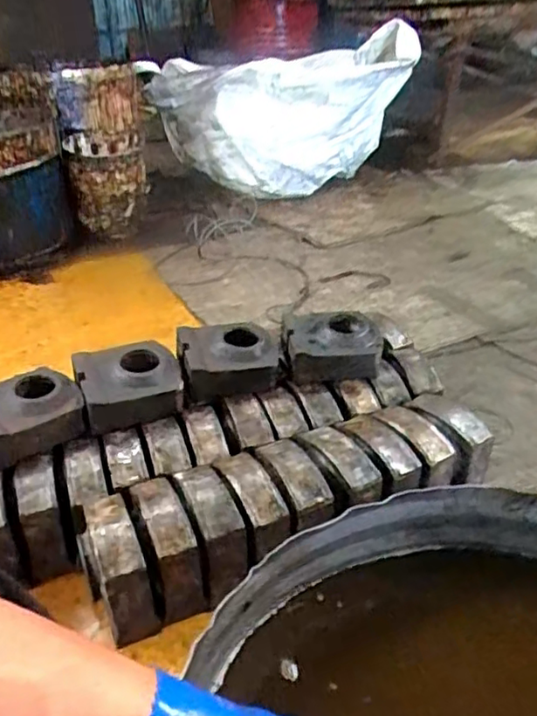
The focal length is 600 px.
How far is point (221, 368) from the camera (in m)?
1.143
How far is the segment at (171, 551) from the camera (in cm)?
95.9
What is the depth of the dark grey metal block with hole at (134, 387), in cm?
114.1
